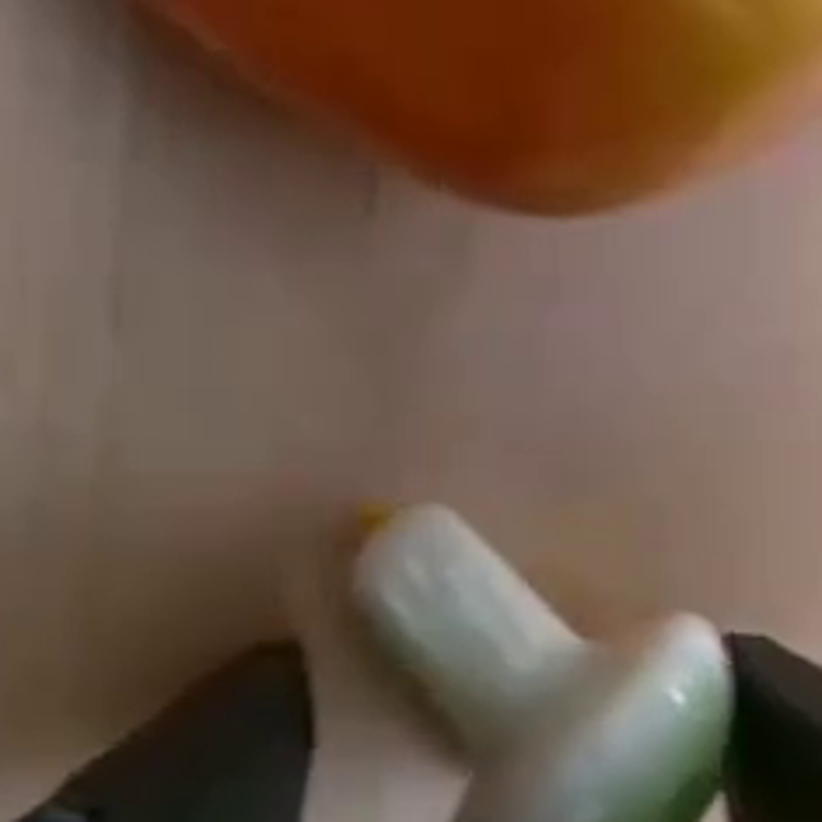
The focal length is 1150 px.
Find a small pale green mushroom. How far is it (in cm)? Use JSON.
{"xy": [533, 715], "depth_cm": 9.2}
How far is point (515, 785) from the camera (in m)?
0.089
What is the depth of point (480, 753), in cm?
9.5
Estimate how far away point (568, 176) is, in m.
0.066
